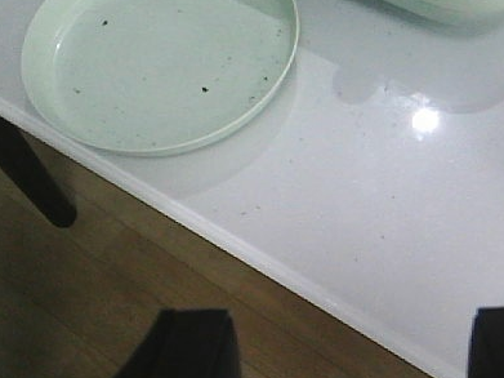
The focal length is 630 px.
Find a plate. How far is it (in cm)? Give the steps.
Location: (164, 44)
Opposite edges: (24, 86), (296, 8)
Size in the image = √((296 − 24)² + (86 − 8)²) = 283 px
True size ≈ 18.4 cm
Depth = focal length × true size ÷ size in the image = 630 × 18.4 ÷ 283 = 41.0 cm
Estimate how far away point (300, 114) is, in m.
0.412
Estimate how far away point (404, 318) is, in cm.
34.5
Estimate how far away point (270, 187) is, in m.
0.387
